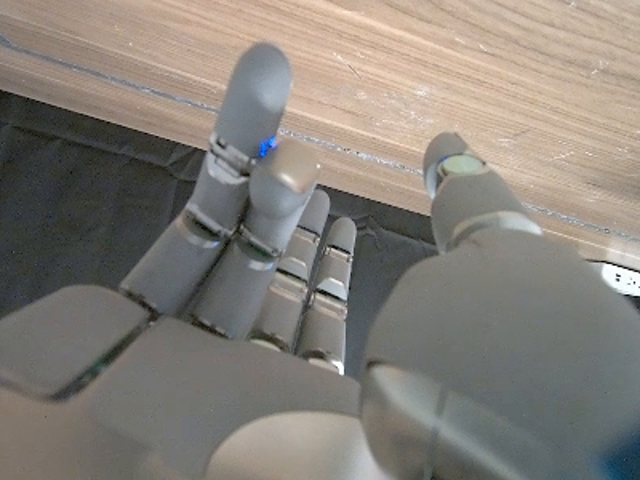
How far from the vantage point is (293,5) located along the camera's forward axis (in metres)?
0.234

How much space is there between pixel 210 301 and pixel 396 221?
712 mm

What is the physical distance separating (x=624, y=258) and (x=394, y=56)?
0.739 meters

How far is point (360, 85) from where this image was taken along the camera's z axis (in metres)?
0.314

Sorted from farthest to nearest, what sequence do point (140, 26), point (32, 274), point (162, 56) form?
1. point (32, 274)
2. point (162, 56)
3. point (140, 26)

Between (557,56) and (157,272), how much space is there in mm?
253

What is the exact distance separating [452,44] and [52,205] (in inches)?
28.52

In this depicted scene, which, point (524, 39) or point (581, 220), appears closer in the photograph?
point (524, 39)

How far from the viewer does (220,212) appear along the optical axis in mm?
97

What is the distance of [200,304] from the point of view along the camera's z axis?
0.090 meters

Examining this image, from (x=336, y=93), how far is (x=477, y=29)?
14.1 centimetres

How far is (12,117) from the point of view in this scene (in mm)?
641

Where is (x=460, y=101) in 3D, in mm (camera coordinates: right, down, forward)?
(112, -103, 303)

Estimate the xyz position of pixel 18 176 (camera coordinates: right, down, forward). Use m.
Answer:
(-0.570, -0.110, 0.643)

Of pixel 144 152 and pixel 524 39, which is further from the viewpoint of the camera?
pixel 144 152

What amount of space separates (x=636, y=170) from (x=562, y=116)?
12.5 cm

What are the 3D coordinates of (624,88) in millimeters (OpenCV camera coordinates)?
(191, -87, 243)

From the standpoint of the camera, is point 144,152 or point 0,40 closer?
point 0,40

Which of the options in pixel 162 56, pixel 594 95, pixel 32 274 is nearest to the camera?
pixel 594 95

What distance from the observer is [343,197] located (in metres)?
0.753

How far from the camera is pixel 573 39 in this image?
212 millimetres

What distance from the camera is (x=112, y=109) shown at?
55.3cm

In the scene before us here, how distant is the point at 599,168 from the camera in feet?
1.196
